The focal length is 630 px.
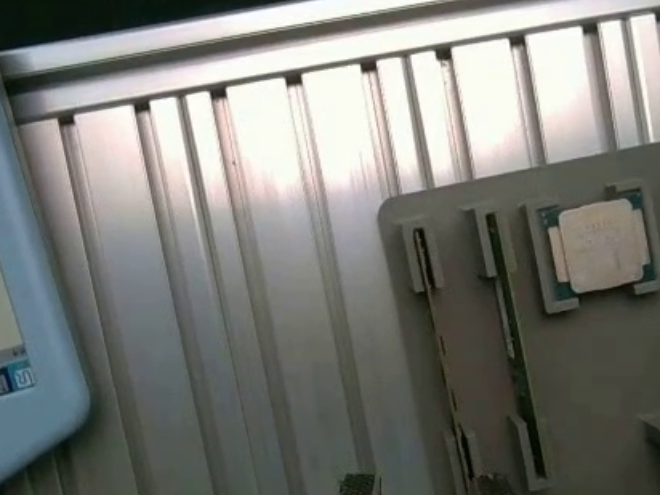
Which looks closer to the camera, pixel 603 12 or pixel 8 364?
pixel 8 364

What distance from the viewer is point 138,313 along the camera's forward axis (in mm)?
340

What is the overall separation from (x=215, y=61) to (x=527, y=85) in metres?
0.17

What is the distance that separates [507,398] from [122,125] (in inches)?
9.72

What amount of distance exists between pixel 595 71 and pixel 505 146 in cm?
6.4

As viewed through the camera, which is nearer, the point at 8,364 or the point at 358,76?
the point at 8,364

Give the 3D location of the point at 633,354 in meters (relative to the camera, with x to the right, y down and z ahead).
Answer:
(0.161, 0.057, 0.319)

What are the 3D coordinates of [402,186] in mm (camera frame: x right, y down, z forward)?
(39, -32, 334)

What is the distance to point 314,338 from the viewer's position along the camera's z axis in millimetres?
335

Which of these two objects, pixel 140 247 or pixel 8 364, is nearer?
pixel 8 364

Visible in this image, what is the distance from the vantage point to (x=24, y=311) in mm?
309

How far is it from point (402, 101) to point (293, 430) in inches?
7.23

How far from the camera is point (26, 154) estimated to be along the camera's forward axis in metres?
0.34

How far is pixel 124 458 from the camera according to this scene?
0.34 m

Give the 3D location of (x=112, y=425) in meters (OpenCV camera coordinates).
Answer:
(-0.115, 0.095, 0.339)

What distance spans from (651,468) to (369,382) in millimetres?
160

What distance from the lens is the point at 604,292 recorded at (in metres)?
0.32

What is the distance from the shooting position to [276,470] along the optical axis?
1.097 ft

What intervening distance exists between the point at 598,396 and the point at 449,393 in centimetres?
8.1

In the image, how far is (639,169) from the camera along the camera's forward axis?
32.2 centimetres

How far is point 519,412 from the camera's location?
0.32m
